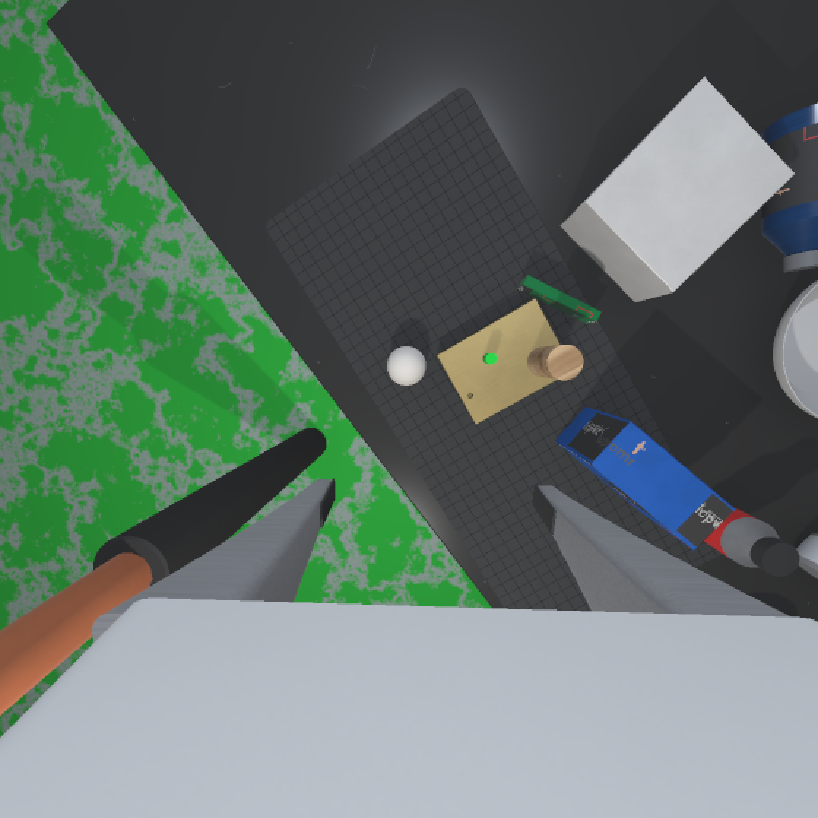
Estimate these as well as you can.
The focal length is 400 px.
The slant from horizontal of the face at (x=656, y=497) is 0 degrees.
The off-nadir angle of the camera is 8 degrees.
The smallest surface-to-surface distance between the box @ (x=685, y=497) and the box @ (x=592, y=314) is 8.6cm.
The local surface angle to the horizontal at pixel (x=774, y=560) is 0 degrees.
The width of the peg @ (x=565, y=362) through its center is 3.0cm.
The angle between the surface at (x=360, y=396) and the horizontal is 0 degrees.
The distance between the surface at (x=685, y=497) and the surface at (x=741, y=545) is 8.7cm.
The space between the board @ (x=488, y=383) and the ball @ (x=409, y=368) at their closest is 1.3cm.
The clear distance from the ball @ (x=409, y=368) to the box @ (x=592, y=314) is 11.7cm.
